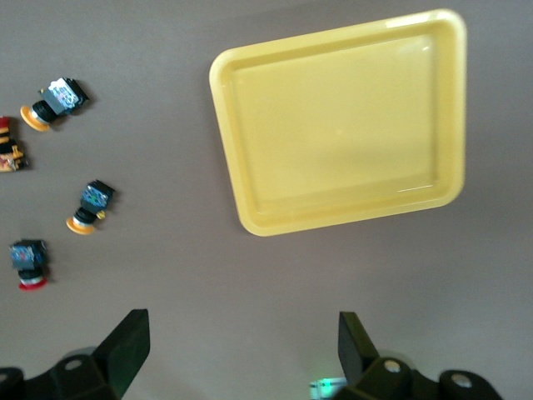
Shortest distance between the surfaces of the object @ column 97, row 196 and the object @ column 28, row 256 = 7cm
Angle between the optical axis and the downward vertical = 18 degrees
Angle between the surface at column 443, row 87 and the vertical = 29 degrees
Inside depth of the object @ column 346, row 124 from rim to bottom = 3cm
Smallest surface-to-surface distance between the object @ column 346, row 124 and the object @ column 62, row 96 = 17cm
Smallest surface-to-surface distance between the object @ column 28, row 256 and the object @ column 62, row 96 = 18cm
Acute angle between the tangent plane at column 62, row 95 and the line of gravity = 86 degrees
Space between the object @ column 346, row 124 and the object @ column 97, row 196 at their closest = 18cm
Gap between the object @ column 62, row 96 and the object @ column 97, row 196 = 9cm
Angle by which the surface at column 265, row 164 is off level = 1 degree
